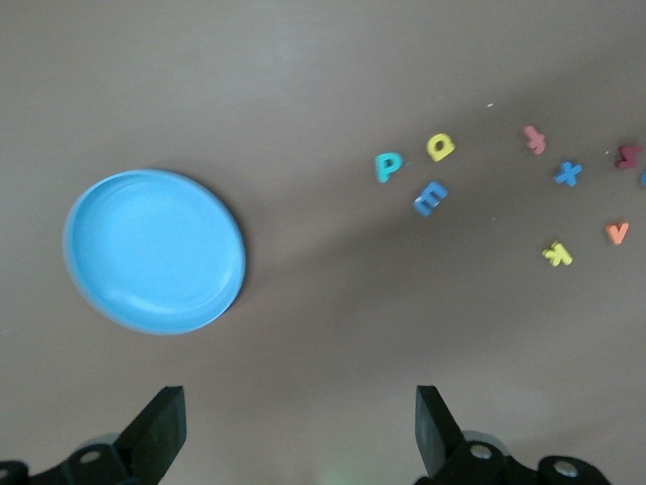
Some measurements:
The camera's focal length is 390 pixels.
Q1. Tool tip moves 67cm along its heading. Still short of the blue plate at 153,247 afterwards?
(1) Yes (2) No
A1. (2)

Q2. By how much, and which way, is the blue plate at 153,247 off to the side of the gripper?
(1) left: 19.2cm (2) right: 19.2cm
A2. (1)

